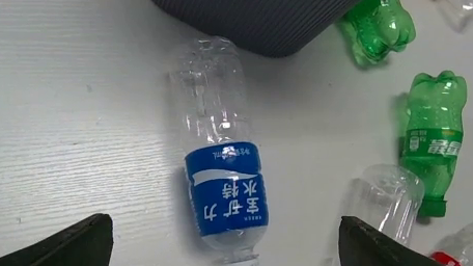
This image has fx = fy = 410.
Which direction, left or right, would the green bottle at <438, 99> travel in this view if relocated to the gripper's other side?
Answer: left
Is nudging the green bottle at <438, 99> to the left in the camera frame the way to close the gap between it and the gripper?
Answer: yes
